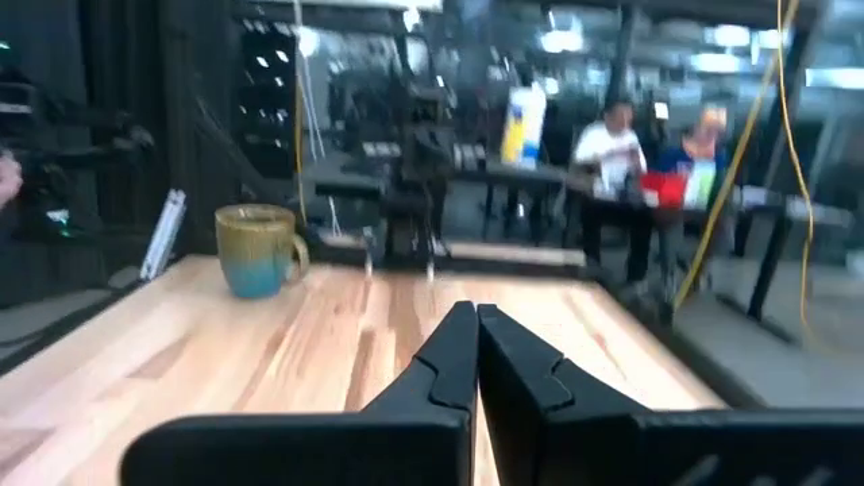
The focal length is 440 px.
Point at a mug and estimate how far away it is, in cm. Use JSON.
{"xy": [259, 242], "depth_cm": 55.3}
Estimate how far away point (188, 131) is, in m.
0.689
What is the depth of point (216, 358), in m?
0.462
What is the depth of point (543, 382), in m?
0.066
